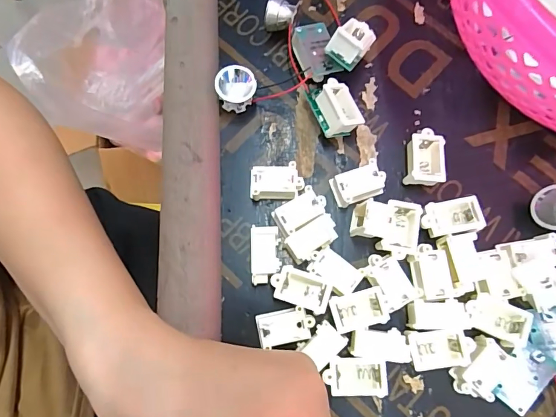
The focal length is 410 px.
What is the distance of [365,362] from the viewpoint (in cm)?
19.7

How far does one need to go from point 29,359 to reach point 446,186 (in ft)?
0.918

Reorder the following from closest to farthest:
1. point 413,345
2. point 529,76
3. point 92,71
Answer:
1. point 529,76
2. point 413,345
3. point 92,71

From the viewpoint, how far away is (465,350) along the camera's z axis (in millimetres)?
198

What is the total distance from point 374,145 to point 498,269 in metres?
0.091

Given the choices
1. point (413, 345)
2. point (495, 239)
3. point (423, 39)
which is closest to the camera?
point (413, 345)

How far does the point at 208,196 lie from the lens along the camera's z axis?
222 mm

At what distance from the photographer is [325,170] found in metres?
0.234

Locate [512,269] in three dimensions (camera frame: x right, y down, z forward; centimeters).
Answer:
(11.6, 3.0, 20.5)

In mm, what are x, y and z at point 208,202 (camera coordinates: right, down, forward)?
(-39, -4, 222)

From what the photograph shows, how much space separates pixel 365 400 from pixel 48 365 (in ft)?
0.652

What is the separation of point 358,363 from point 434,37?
0.197 m

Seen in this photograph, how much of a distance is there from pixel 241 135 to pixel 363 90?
0.078m

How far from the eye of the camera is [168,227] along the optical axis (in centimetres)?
21.6

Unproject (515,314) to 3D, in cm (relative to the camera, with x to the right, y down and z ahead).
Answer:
(11.7, 5.2, 20.5)

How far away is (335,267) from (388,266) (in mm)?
27

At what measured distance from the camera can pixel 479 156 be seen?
0.777 feet

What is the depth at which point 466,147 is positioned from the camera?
0.238 meters

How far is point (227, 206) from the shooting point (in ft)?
0.750

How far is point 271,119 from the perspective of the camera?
0.241 meters

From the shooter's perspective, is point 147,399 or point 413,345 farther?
point 413,345

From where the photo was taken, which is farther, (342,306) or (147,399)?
(342,306)

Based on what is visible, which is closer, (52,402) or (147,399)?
(147,399)
